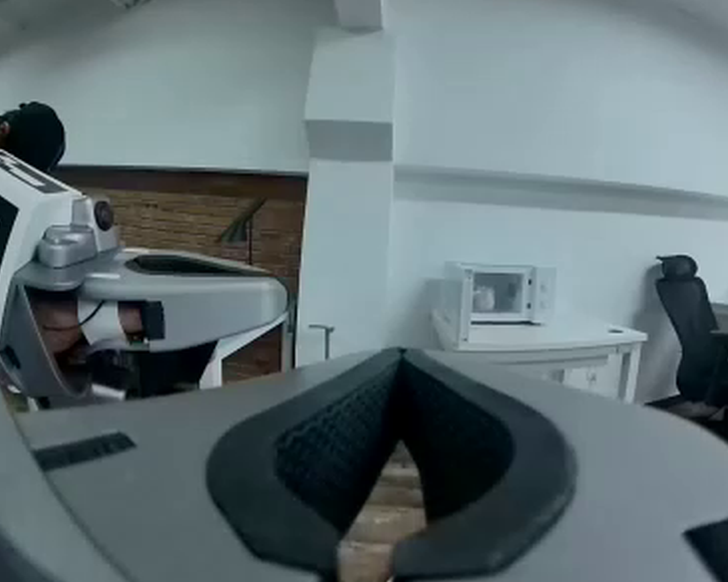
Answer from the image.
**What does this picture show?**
It shows a room with white walls seen from a gripper-mounted camera, with another grey and white device on the left and a microwave on a white table to the right.

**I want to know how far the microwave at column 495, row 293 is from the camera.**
Approx. 1278mm

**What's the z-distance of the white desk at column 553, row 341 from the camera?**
Approx. 949mm

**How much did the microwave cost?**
Can't tell from the photo.

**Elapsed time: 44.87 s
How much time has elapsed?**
The elapsed time is 44.87 s.

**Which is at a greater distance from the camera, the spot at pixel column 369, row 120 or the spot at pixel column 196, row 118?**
The spot at pixel column 196, row 118

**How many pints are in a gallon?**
Eight pints

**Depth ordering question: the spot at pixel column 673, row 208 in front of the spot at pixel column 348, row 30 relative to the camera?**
No

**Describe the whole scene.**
A grey gripper with dark textured pads fills the foreground, and a similar grey and white device is at the left, with part of a person in dark headwear behind it. Beyond them are white walls, a white pillar and a section of brick wall. On the right, a white microwave sits on a white table near a black office chair.

